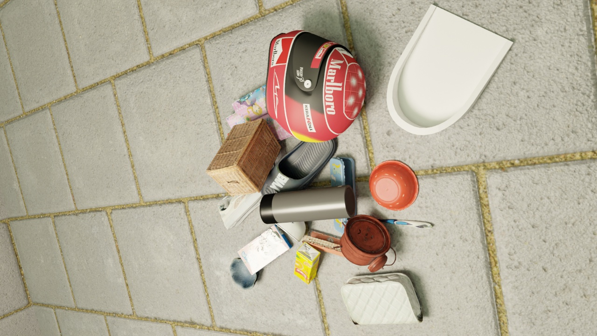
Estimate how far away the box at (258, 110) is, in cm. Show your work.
Edge pixels: (256, 89), (282, 140)
True size: about 16.5 cm
Apparent size = sqrt((282 - 256)^2 + (140 - 89)^2) = 57 px
Focal length: about 430 px
Depth = focal length * true size / apparent size = 430 * 16.5 / 57 = 124.5 cm
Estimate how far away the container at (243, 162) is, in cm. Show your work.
Edge pixels: (266, 121), (224, 189)
True size: about 21.6 cm
Apparent size = sqrt((266 - 224)^2 + (189 - 121)^2) = 80 px
Depth = focal length * true size / apparent size = 430 * 21.6 / 80 = 116.1 cm
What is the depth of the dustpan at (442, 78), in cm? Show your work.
Edge pixels: (473, 23), (408, 132)
True size: about 28.2 cm
Apparent size = sqrt((473 - 408)^2 + (132 - 23)^2) = 127 px
Depth = focal length * true size / apparent size = 430 * 28.2 / 127 = 95.5 cm
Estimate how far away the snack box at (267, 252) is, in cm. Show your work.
Edge pixels: (244, 263), (284, 234)
True size: about 15.3 cm
Apparent size = sqrt((284 - 244)^2 + (263 - 234)^2) = 49 px
Depth = focal length * true size / apparent size = 430 * 15.3 / 49 = 134.3 cm
